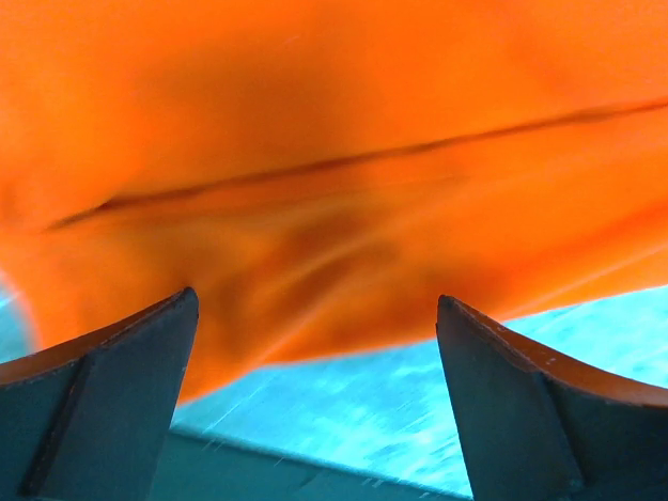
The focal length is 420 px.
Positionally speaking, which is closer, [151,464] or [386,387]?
[151,464]

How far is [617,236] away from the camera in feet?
0.582

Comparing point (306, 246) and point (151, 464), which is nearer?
point (151, 464)

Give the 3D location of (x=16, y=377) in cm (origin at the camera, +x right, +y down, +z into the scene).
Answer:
(-5.6, 2.2, 7.2)

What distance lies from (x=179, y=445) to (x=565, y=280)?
0.685ft

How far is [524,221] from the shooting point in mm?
168

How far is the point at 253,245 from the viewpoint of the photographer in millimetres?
153

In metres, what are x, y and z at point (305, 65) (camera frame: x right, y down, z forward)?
(-0.008, -0.053, 0.119)

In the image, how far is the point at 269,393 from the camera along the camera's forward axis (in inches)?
8.05

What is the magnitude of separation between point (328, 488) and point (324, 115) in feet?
0.818

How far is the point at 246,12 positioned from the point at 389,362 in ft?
0.528

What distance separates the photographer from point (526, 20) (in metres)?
0.120

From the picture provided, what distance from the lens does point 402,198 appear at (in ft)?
0.497

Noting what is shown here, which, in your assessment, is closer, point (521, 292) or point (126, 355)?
point (126, 355)

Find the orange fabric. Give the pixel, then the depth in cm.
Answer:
(334, 132), 13.3 cm

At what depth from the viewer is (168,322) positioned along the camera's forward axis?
0.123 metres

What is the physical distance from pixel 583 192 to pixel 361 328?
107 mm

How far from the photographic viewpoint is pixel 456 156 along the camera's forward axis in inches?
5.72
